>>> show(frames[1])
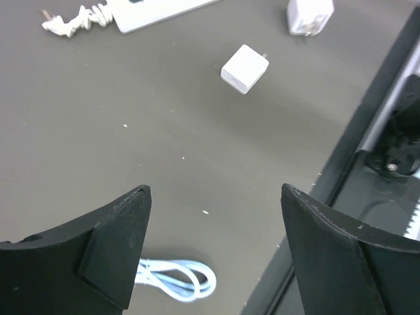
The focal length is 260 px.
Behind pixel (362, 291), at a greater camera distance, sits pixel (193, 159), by 34 centimeters.
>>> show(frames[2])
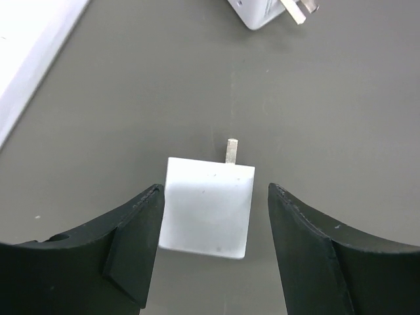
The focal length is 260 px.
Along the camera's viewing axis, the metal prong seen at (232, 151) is 17 centimeters out.
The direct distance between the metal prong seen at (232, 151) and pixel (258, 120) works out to 3 centimeters.
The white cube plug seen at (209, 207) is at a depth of 15 centimeters.
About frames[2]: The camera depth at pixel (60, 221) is 19 centimeters.
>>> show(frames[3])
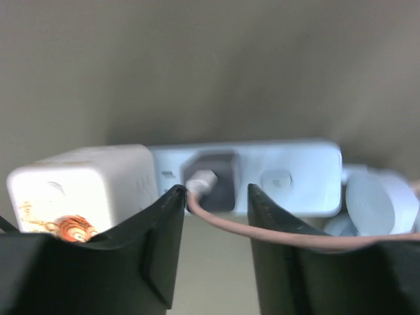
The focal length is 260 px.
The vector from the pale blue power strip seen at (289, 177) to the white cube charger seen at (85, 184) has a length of 11 centimeters.
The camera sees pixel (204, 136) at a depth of 19 centimeters.
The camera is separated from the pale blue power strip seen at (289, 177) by 16 centimeters.
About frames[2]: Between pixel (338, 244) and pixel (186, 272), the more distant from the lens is pixel (186, 272).
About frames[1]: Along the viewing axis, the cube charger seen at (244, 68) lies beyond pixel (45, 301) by 34 centimeters.
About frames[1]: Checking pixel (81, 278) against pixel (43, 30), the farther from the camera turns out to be pixel (43, 30).
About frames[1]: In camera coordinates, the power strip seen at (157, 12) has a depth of 43 centimeters.
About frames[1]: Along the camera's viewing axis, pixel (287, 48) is 46 centimeters out.
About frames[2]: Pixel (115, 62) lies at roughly 18 centimeters from the camera.
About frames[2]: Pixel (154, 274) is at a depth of 18 centimeters.
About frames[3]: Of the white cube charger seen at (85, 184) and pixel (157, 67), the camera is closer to the white cube charger seen at (85, 184).
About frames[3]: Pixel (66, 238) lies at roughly 12 centimeters from the camera.
